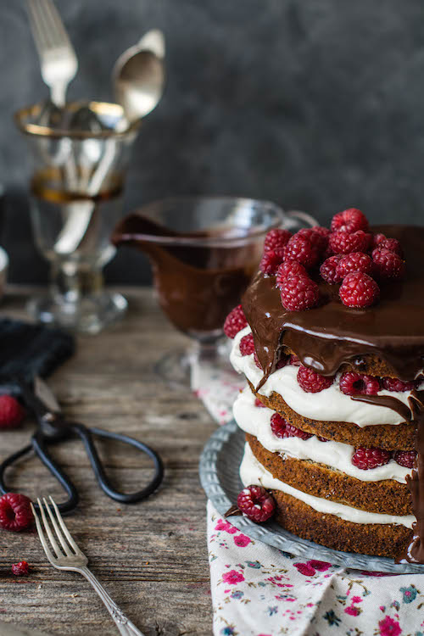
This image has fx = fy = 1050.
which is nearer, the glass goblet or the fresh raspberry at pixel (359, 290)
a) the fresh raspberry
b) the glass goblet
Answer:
a
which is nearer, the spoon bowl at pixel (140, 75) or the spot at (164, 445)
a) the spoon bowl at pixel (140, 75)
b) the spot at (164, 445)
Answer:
b
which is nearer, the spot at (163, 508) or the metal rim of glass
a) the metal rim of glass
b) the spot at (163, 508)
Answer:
b
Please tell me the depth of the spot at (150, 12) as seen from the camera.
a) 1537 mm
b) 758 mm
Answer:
b
